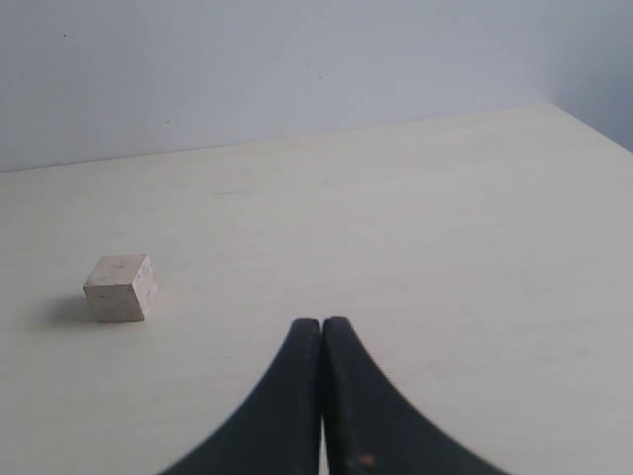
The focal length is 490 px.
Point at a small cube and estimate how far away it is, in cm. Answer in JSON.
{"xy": [122, 287], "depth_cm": 37.5}
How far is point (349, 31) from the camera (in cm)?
61.2
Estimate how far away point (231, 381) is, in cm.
33.4
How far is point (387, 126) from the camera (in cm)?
68.6
